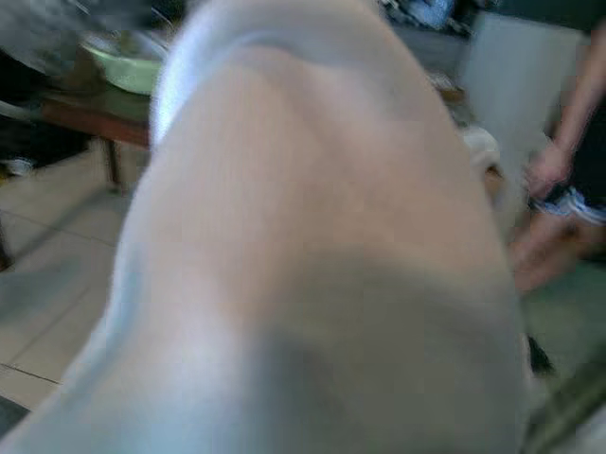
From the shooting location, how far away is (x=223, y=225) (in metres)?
0.082

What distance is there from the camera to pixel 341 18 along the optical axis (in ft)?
0.273

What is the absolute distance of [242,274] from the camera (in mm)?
90

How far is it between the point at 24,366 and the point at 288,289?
1255mm

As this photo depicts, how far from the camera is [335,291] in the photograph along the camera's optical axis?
0.089 meters

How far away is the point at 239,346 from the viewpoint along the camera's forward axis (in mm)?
71

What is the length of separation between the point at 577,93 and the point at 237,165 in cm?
119.9

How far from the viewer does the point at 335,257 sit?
86mm

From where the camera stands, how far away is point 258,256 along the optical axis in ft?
0.309

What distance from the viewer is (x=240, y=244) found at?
8.7 centimetres

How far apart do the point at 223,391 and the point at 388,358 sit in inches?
1.56

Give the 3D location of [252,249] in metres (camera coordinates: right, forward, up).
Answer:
(-0.012, 0.093, -0.007)

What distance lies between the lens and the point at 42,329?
1123mm

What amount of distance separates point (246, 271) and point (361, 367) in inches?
1.35

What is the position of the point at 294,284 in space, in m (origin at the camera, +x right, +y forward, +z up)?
(-0.002, 0.087, -0.015)

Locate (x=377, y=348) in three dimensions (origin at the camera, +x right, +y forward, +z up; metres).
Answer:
(0.017, 0.088, -0.030)
